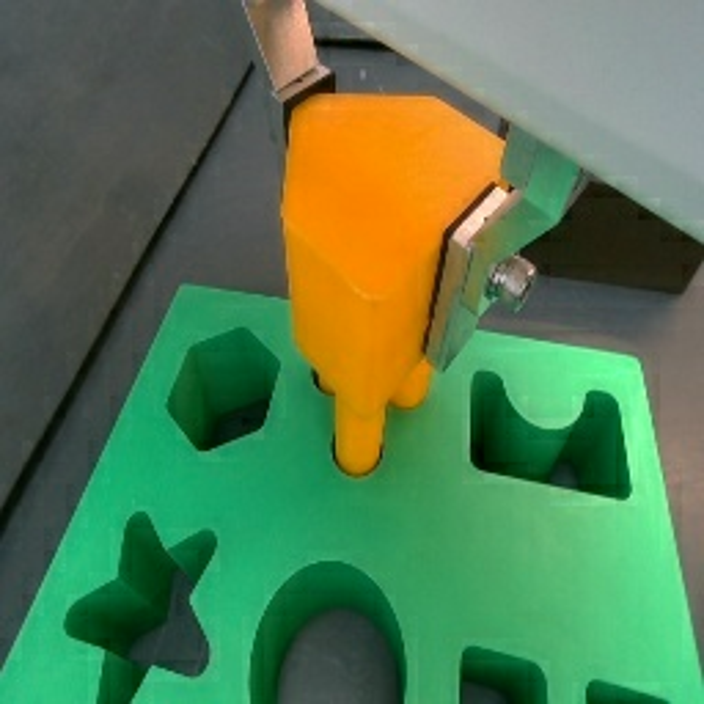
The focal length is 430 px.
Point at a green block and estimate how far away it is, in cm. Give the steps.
Location: (512, 532)
Edges: (83, 496), (664, 496)
Size in pixels = 664 − 83 = 581 px
True size ≈ 22.9 cm
Distance from the camera = focal length × true size ÷ size in pixels = 430 × 22.9 ÷ 581 = 16.9 cm
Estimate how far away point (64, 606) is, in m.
0.16
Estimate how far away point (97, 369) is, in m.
0.27
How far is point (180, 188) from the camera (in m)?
0.36
